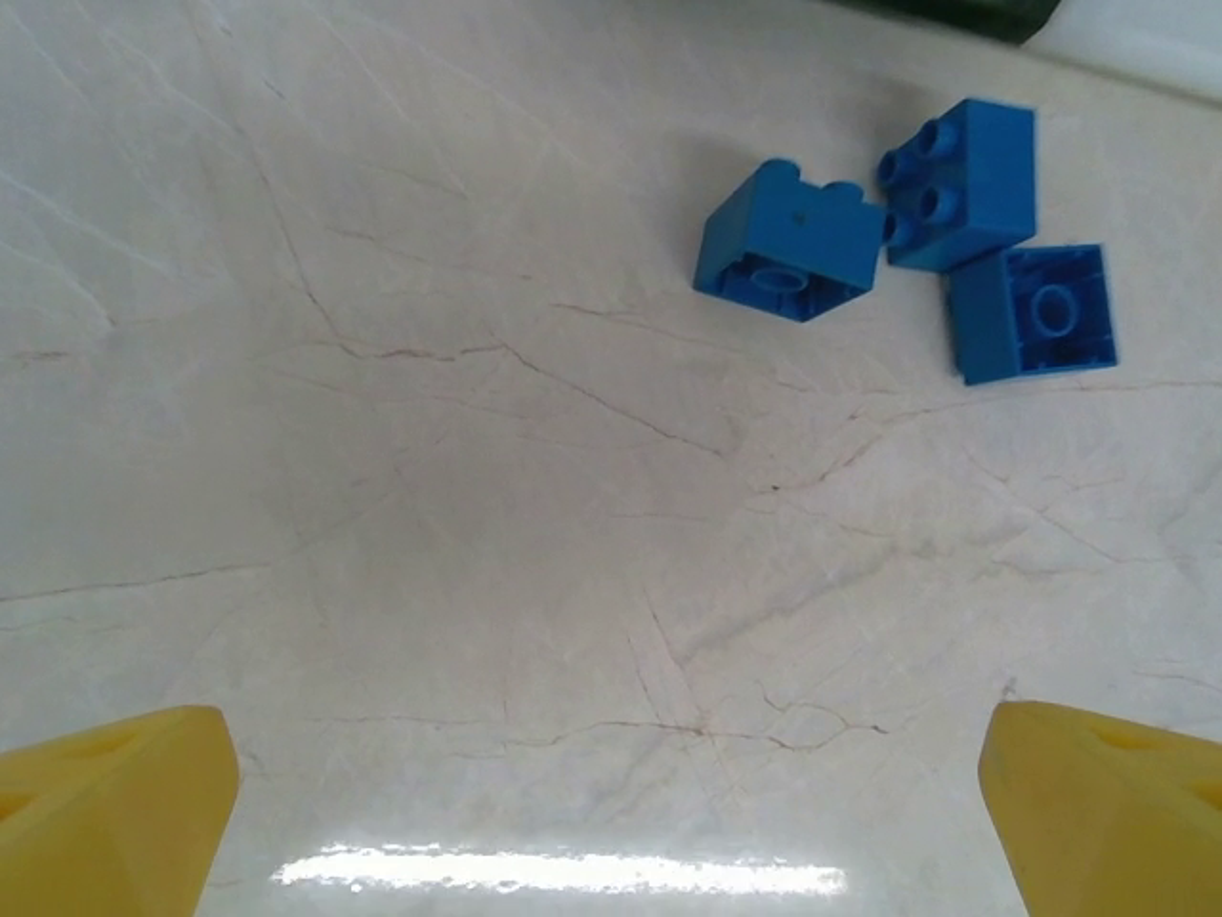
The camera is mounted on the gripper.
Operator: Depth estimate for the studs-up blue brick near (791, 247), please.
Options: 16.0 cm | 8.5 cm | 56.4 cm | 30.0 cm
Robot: 16.0 cm
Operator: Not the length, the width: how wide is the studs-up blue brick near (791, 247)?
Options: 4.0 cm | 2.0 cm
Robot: 4.0 cm
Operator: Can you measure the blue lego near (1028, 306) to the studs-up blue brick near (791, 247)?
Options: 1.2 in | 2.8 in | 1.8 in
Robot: 2.8 in
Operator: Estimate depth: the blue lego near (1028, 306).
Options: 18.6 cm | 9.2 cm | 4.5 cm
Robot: 18.6 cm
